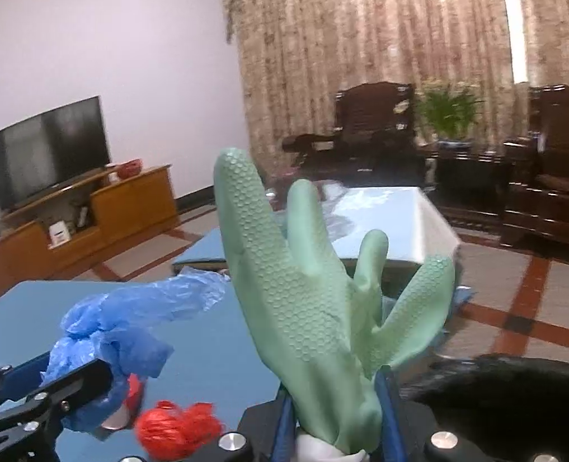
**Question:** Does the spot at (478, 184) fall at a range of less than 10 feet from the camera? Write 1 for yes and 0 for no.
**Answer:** 1

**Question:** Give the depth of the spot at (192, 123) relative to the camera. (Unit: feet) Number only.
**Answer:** 11.9

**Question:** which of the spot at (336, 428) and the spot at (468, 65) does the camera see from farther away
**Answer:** spot at (468, 65)

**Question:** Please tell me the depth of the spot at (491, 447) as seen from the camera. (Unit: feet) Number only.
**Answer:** 0.9

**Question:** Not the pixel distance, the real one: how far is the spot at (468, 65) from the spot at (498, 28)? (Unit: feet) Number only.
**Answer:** 1.3

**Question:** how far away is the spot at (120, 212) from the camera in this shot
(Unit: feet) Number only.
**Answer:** 9.2

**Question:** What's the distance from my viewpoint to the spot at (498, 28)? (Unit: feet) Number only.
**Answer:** 6.1

